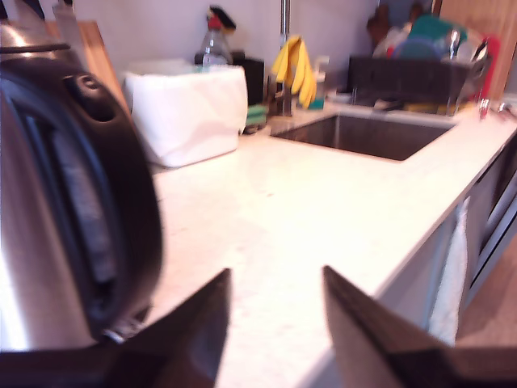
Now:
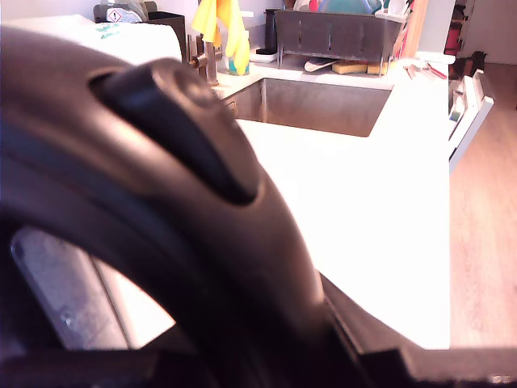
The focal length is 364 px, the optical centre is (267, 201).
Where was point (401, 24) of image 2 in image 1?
[470, 70]
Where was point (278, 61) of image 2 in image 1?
[352, 100]
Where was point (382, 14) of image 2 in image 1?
[449, 61]
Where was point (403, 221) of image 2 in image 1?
[387, 224]
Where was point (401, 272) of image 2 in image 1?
[362, 255]
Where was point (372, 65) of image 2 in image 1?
[441, 106]
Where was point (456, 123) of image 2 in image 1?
out of view
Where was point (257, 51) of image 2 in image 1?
[337, 91]
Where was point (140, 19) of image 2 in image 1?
[225, 63]
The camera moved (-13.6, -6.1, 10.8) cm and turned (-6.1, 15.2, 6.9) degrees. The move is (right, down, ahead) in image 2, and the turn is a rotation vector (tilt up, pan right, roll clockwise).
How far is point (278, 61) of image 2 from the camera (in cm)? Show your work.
Same point in image 1: (352, 100)
Lens distortion: small
Corrected for the turn = (352, 100) rotated by (6.1, -15.2, -6.9) degrees = (240, 56)
Shift in x = 240 − 278 = -38 px
Pixels from centre = 240 − 267 = -27 px
Depth = (focal length × move right − pixels from centre × move ahead) / shift = (364 × (-13.6) − (-27) × 10.8) / (-38) = (-4950.4 − (-291.6)) / (-38) = -4658.8 / (-38) = 122.6 cm
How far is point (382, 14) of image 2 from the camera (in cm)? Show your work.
Same point in image 1: (449, 61)
Lens distortion: small
Corrected for the turn = (449, 61) rotated by (6.1, -15.2, -6.9) degrees = (327, 14)
Shift in x = 327 − 382 = -55 px
Pixels from centre = 327 − 267 = 60 px
Depth = (focal length × move right − pixels from centre × move ahead) / shift = (364 × (-13.6) − 60 × 10.8) / (-55) = (-4950.4 − 648) / (-55) = -5598.4 / (-55) = 101.8 cm
